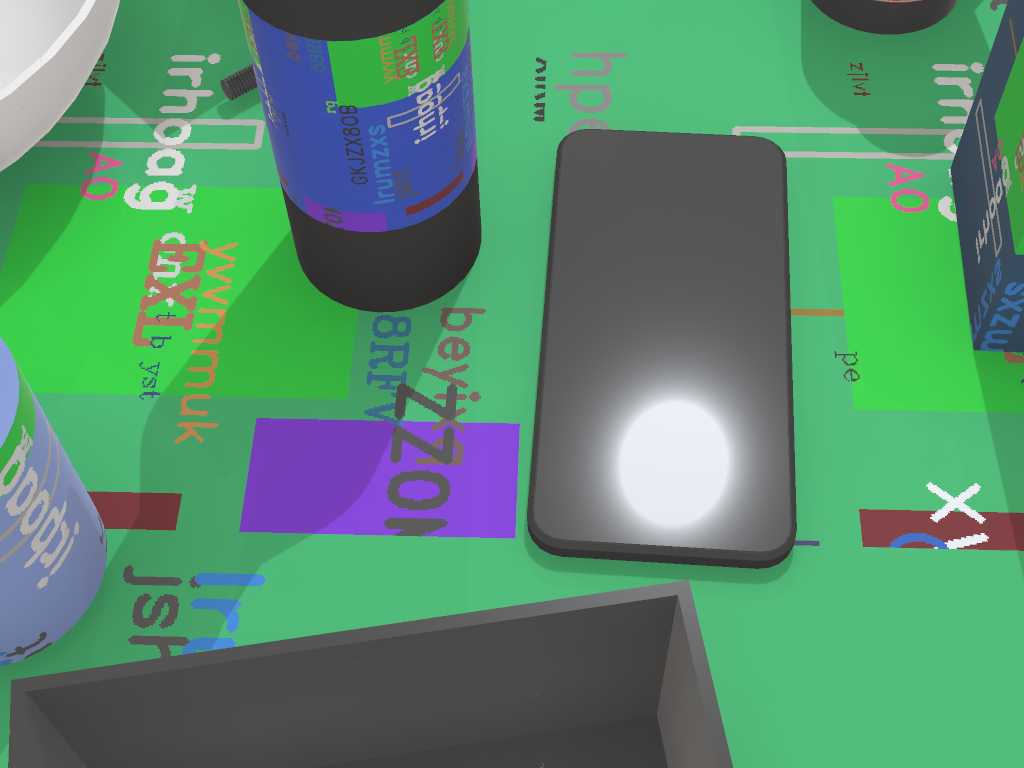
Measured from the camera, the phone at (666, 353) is 44cm away.
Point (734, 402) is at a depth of 43cm.
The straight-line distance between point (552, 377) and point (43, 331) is 16cm.
